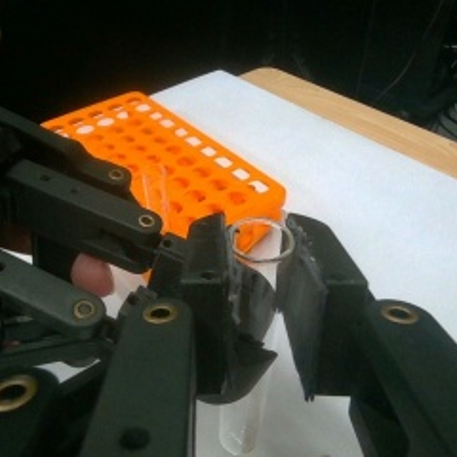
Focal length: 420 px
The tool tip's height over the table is 167 millimeters.
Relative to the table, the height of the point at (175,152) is 42 millimeters.
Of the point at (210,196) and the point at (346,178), the point at (210,196) is higher.
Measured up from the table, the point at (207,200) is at 47 millimeters.
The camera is 248 millimeters above the table.
